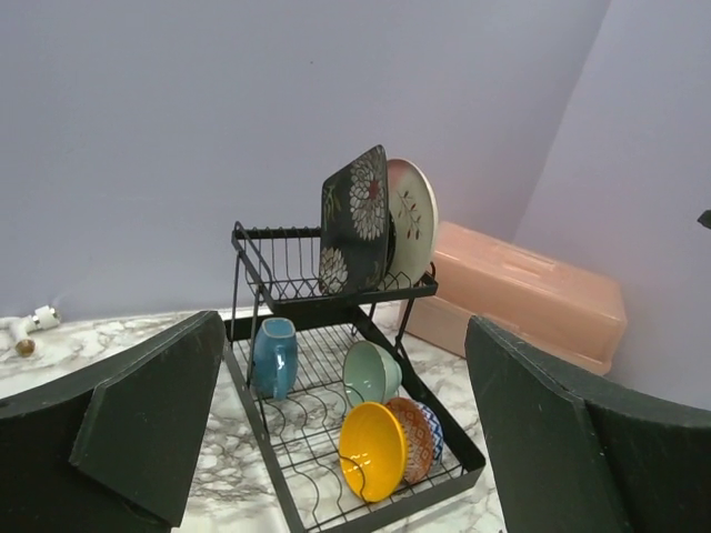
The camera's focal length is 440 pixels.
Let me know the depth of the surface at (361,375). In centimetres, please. 72
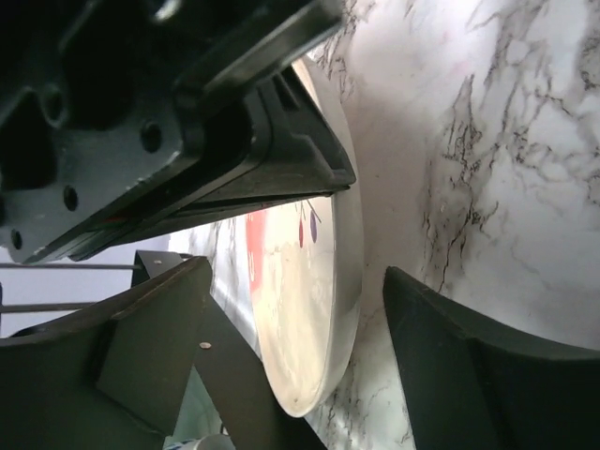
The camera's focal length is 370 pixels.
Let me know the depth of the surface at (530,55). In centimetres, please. 15
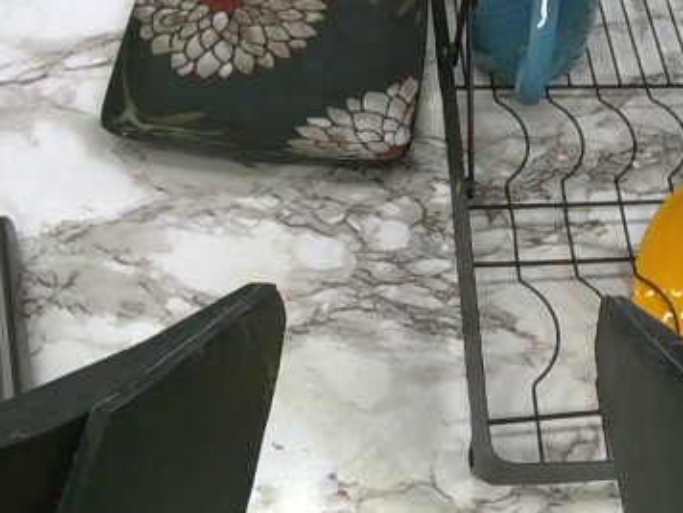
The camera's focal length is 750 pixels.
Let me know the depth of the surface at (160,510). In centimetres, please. 11
